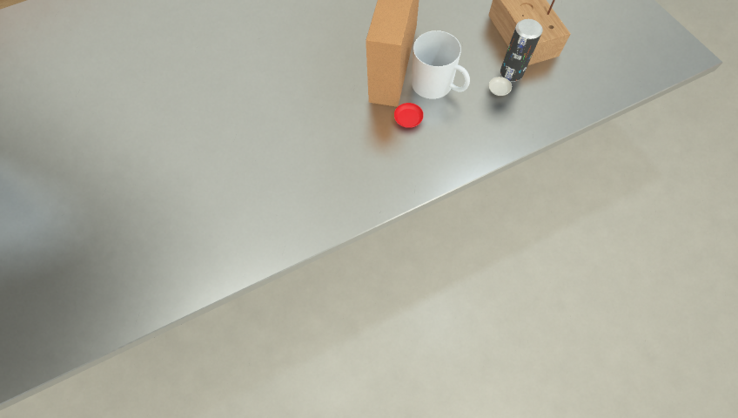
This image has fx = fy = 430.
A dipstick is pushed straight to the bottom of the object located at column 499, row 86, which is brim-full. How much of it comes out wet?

0.010 meters

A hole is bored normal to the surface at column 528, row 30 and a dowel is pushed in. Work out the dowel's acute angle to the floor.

88°

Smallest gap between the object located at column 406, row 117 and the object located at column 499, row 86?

0.162 meters

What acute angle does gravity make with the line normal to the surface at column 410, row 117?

0°

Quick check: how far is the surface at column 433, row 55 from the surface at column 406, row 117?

0.162 meters

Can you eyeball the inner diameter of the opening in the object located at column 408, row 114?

0.062 meters

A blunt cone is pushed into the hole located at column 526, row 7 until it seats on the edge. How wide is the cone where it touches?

0.030 meters

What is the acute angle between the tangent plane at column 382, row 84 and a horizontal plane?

90°

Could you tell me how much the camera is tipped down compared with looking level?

66°

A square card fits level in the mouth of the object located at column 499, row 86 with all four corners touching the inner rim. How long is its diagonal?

0.048 meters

